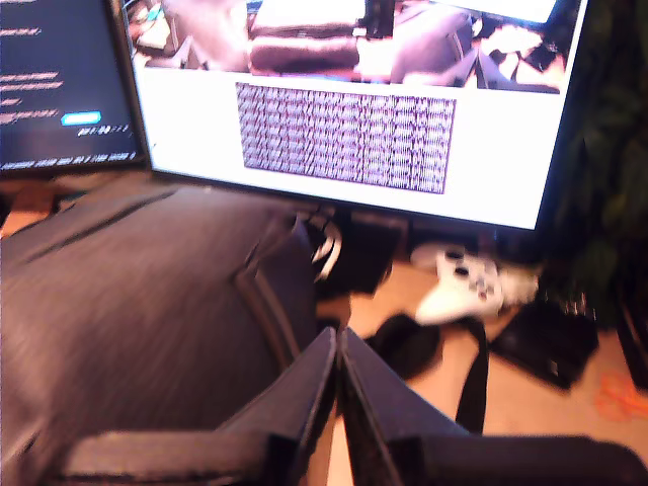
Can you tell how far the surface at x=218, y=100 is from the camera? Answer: About 60.3 centimetres
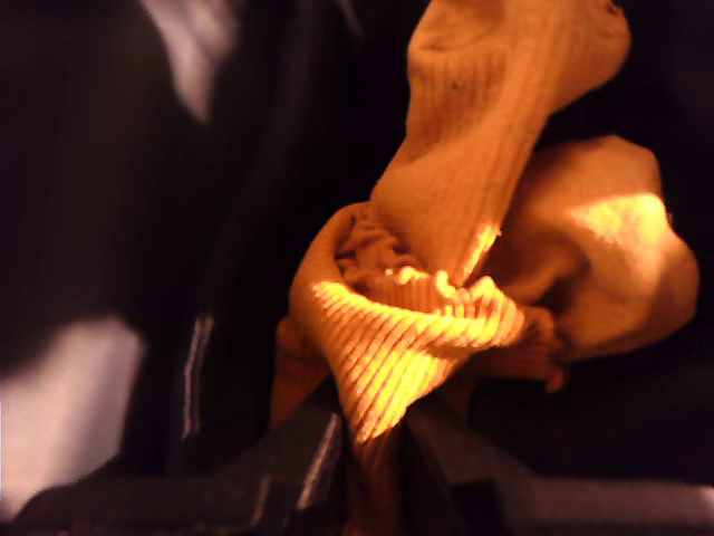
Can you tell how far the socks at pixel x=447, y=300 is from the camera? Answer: About 10.3 centimetres
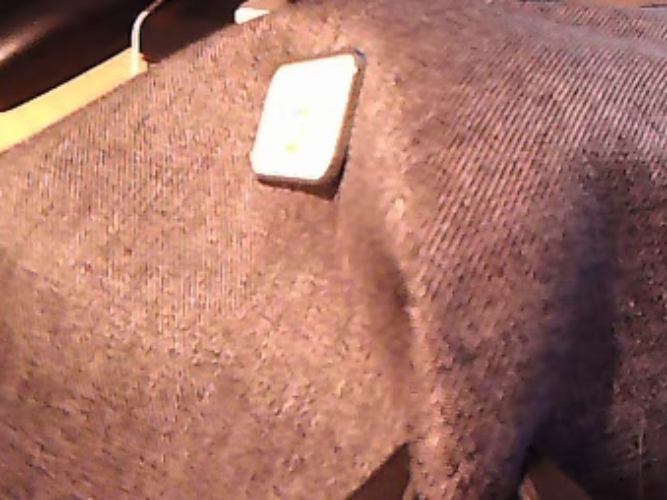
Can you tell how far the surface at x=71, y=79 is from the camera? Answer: About 75.8 centimetres
